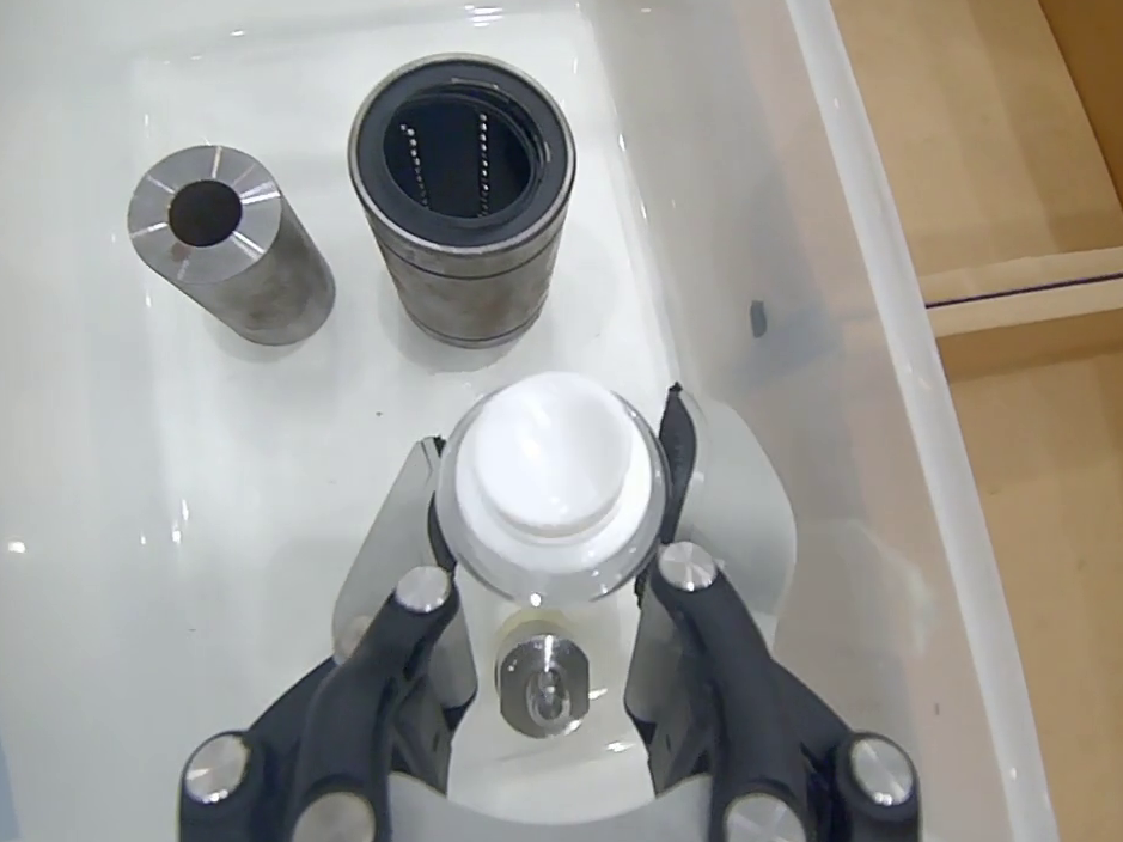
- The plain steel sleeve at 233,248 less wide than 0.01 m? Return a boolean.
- false
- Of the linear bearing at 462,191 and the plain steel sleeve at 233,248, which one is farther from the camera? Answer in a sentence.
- Of the plain steel sleeve at 233,248 and the linear bearing at 462,191, the more distant from the viewpoint is the linear bearing.
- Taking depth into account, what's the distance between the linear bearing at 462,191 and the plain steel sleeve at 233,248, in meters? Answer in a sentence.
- Measured point to point, the linear bearing at 462,191 and the plain steel sleeve at 233,248 are 0.064 m apart.
